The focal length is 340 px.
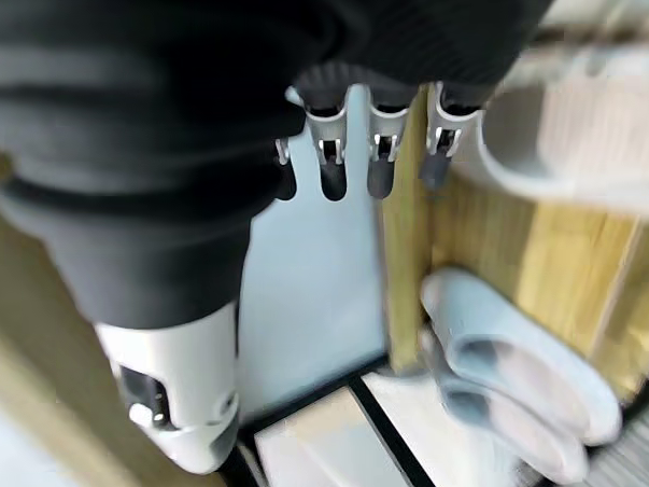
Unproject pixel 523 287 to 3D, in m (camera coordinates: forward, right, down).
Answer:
(0.345, 0.204, 0.045)

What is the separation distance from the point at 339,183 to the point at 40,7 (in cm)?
13.7

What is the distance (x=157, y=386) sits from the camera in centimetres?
6.1

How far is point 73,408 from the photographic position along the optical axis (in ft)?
0.79

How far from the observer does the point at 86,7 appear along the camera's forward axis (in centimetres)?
3.6

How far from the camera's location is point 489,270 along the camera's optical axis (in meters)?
0.38

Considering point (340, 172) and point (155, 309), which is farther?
point (340, 172)

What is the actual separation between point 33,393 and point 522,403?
1.456 feet

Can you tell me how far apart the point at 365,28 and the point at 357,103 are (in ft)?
1.03

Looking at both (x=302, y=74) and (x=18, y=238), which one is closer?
(x=302, y=74)

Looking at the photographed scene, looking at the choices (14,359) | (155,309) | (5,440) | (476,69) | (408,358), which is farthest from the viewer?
(408,358)

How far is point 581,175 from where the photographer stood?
243 mm

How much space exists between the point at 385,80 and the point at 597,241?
28.6cm

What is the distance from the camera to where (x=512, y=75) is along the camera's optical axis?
0.24 metres

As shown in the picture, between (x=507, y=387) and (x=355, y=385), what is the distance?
8.20 inches

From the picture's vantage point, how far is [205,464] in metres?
0.07

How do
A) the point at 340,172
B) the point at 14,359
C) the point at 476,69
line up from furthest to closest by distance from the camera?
the point at 14,359 → the point at 340,172 → the point at 476,69

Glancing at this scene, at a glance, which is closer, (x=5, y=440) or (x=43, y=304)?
(x=43, y=304)

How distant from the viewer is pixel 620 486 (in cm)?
72.0

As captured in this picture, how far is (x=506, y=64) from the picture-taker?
78mm

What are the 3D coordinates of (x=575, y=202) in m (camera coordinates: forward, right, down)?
(0.246, 0.180, -0.029)

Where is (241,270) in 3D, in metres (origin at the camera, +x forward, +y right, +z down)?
(0.066, -0.016, 0.006)

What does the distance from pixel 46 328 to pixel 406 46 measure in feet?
0.89
